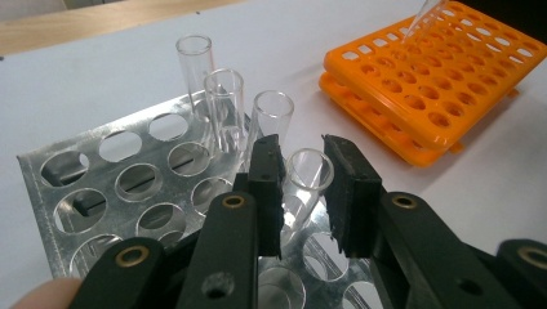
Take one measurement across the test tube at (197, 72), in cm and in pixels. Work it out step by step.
True size: about 4.0 cm
Endpoints: (193, 35), (202, 118)
Size in the image = sqrt((202 - 193)^2 + (118 - 35)^2) = 83 px
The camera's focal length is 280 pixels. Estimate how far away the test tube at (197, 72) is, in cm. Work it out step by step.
Depth = focal length * true size / size in the image = 280 * 4.0 / 83 = 13.5 cm
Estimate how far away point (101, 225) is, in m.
0.106
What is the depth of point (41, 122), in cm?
21.7
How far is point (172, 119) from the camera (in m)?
0.143
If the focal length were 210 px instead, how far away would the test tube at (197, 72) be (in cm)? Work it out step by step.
Depth = focal length * true size / size in the image = 210 * 4.0 / 83 = 10.1 cm
